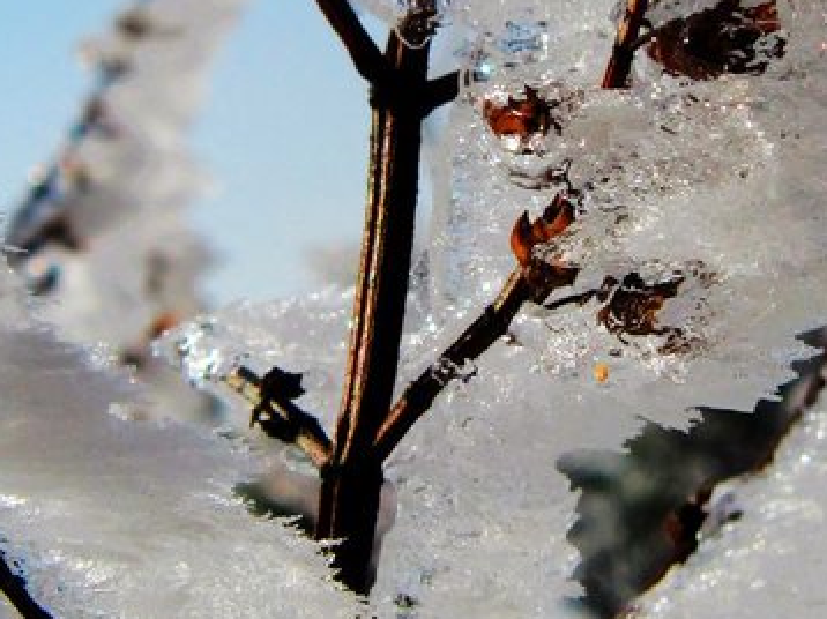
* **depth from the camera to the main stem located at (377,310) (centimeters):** 12.8
